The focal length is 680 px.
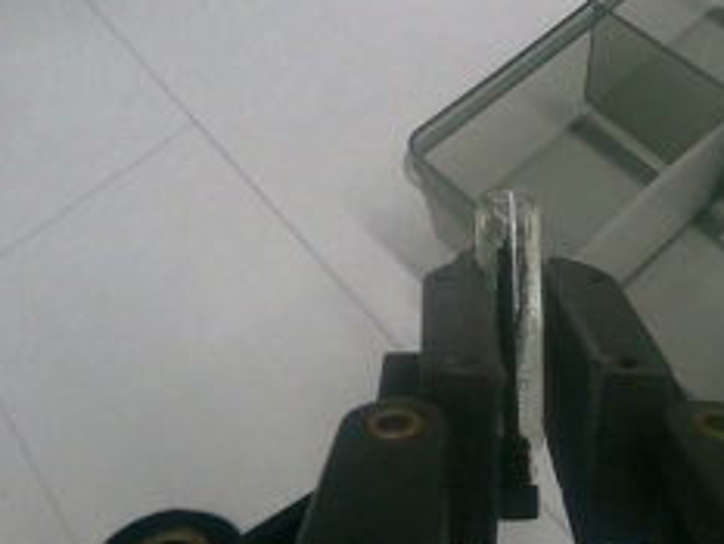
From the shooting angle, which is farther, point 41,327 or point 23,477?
point 41,327

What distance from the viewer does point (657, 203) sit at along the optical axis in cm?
14.5

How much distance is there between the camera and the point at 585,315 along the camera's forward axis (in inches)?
3.26

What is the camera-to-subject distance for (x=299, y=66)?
0.234 meters

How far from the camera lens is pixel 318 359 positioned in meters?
0.184

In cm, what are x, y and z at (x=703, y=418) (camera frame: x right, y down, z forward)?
(3.6, 1.5, 6.7)

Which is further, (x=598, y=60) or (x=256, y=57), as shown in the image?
(x=256, y=57)

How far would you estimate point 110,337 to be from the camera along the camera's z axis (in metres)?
0.201

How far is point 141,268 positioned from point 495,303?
0.145 meters

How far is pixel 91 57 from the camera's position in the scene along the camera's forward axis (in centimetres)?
25.6

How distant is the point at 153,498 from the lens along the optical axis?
0.577 feet

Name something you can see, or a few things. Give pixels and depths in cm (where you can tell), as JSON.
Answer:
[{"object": "small clear tube", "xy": [517, 250]}, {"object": "compartment box", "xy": [461, 147], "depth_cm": 17.1}]

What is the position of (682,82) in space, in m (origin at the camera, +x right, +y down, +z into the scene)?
(0.079, -0.047, 0.158)

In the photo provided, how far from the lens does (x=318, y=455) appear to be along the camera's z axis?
0.563ft

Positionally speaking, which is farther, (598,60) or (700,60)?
(700,60)

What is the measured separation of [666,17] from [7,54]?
0.231 metres

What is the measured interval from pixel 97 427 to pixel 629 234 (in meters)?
0.145

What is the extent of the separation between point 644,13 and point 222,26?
0.145 m
